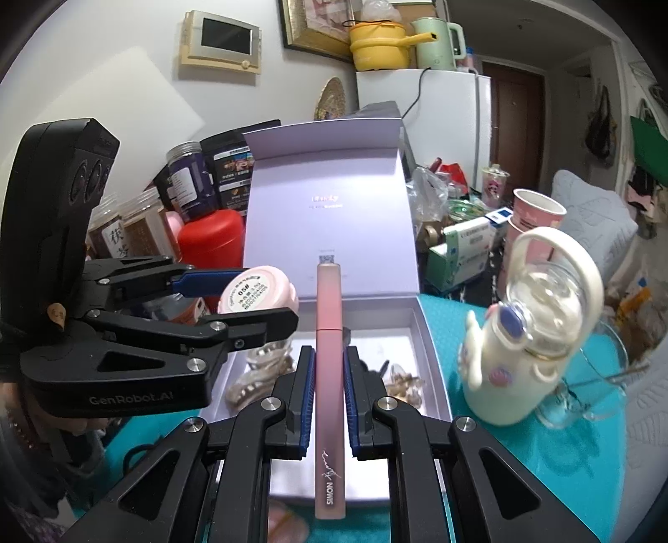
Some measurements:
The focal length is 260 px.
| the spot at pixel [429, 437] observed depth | 0.065 metres. |
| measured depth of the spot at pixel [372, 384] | 0.092 metres. |
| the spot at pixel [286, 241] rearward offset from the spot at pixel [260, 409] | 0.252 metres. |
